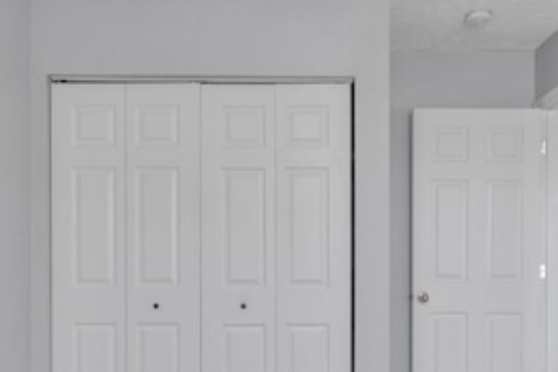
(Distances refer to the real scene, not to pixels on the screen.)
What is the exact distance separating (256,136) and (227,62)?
0.39 metres

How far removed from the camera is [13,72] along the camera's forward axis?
2882mm

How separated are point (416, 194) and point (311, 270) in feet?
3.10

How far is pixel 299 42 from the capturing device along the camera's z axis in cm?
300

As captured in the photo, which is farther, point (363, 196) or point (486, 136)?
point (486, 136)

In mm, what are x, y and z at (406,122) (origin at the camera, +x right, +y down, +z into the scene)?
(808, -381, 3664)

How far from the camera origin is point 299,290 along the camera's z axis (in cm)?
288

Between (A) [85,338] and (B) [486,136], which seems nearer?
(A) [85,338]

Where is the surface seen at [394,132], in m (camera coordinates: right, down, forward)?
(0.73, -0.32, 3.65)

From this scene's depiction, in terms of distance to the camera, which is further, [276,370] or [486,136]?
[486,136]

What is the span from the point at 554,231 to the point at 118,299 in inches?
99.8

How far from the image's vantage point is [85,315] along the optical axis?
2914 millimetres

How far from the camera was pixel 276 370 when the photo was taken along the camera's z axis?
2840mm

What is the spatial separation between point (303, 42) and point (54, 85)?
1288mm

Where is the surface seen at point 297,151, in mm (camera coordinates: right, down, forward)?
(99, -162, 2958)

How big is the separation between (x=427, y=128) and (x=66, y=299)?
2.26m

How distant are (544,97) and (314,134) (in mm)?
1520

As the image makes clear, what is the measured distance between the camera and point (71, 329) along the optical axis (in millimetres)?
2909

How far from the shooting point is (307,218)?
9.59ft

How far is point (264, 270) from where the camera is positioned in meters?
2.90

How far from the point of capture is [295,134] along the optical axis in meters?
2.97
